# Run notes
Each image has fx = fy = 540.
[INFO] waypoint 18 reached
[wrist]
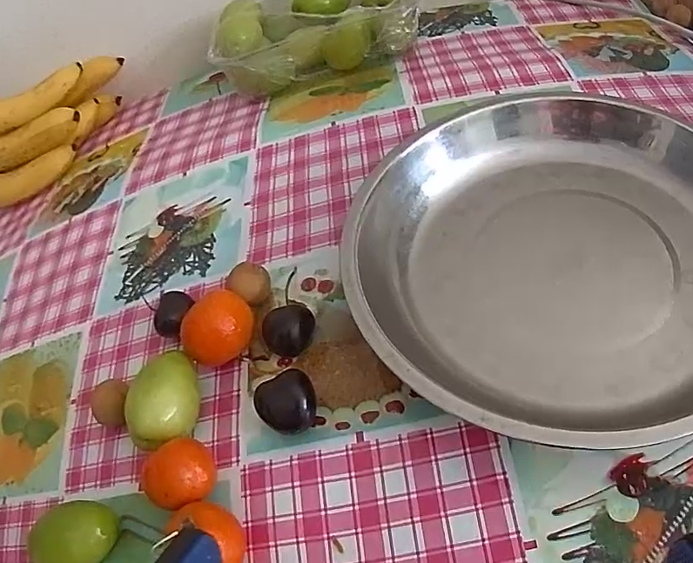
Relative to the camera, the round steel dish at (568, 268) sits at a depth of 26.5 cm.
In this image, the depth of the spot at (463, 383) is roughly 23.4 cm.
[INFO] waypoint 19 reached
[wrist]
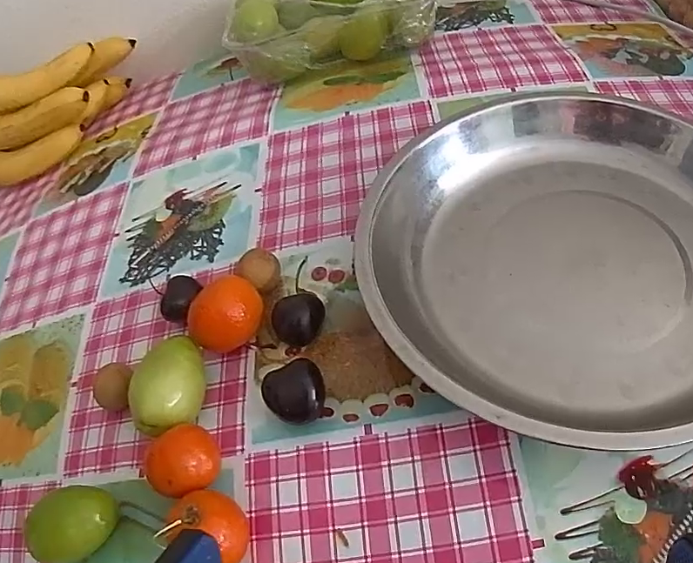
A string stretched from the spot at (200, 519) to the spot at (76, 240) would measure 29.0 cm.
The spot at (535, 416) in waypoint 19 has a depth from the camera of 21.0 cm.
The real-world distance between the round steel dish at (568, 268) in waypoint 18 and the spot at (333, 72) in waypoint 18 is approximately 29.9 cm.
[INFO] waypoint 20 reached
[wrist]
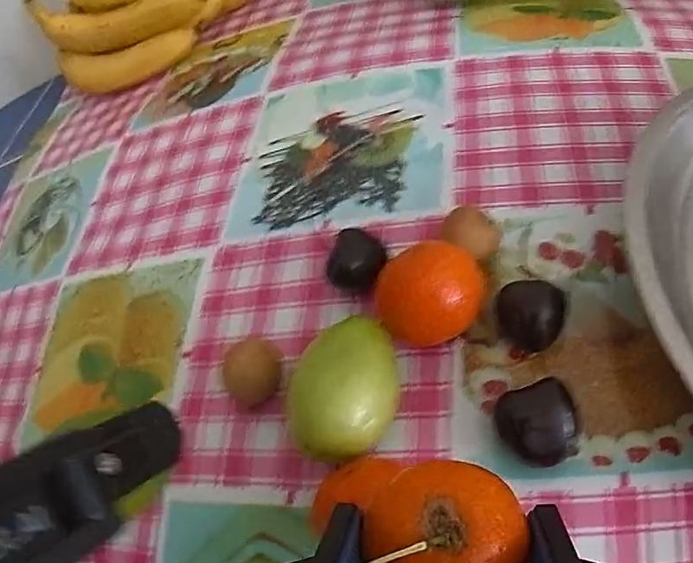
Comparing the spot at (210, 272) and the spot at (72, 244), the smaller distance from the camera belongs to the spot at (210, 272).
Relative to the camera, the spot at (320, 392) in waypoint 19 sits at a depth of 23.7 cm.
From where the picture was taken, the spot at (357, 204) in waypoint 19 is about 33.4 cm away.
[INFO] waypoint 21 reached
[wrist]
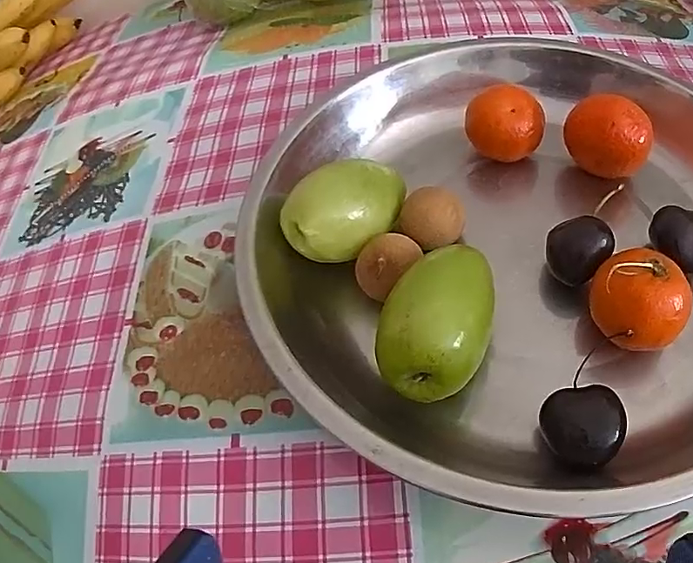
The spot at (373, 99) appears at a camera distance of 25.2 cm.
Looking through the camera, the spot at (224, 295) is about 22.9 cm away.
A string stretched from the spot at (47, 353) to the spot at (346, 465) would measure 16.3 cm.
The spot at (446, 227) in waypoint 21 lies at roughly 20.2 cm from the camera.
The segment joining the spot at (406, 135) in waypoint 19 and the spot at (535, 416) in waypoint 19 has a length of 22.7 cm.
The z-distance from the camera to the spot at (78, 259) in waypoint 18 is 39.9 cm.
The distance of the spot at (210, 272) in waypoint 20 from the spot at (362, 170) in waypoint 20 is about 9.4 cm.
